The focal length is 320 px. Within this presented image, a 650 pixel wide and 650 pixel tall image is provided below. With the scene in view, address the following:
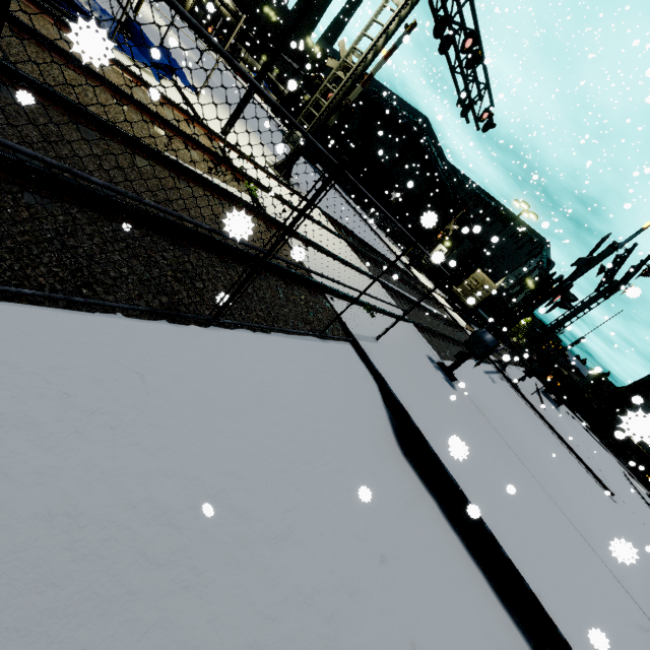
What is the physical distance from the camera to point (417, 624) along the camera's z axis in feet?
10.5

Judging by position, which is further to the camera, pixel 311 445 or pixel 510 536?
pixel 510 536

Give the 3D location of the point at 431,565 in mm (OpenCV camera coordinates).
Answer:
(1292, 2924, 3957)

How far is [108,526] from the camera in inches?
76.0

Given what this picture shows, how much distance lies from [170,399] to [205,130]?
9.22 meters

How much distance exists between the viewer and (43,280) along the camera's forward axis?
246 cm

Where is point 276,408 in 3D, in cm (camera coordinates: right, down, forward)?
(-51, 89, 344)

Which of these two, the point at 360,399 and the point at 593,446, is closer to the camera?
the point at 360,399

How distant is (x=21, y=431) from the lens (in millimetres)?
1805

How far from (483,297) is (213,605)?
3225 centimetres

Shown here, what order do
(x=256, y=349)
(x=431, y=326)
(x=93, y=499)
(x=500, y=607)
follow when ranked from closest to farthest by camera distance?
(x=93, y=499), (x=256, y=349), (x=500, y=607), (x=431, y=326)

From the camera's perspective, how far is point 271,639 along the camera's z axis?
7.27ft

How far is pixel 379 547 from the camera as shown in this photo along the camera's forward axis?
3492mm

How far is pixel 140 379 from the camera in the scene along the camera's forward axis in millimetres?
2504

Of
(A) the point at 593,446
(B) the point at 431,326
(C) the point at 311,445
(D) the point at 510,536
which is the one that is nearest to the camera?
(C) the point at 311,445

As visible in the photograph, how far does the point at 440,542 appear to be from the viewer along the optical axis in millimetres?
4410

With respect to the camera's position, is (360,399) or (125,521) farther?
(360,399)

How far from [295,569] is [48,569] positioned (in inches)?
65.2

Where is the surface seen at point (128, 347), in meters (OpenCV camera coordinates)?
(-1.59, 0.18, 2.62)

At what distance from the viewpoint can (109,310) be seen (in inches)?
108

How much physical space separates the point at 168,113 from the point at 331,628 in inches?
399

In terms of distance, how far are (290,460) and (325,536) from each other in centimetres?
74

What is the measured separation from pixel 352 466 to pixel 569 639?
355 centimetres
